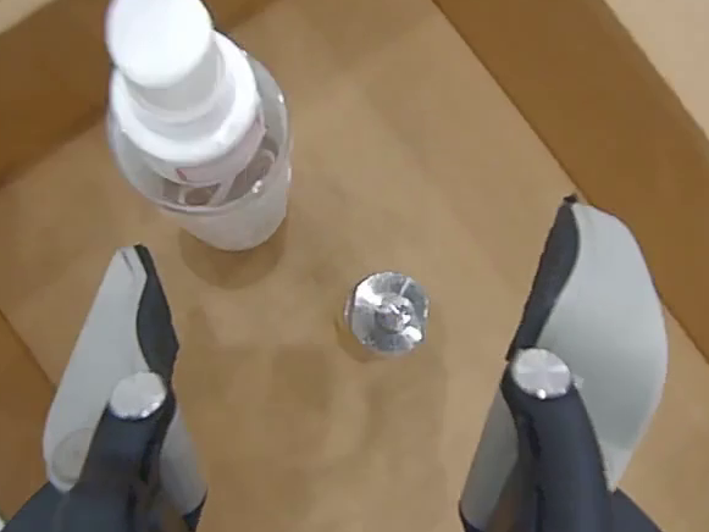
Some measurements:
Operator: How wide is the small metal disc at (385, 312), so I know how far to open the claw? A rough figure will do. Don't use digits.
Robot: Twenty-four millimetres
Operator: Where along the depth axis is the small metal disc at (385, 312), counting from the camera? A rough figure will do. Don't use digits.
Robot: One hundred sixty-nine millimetres
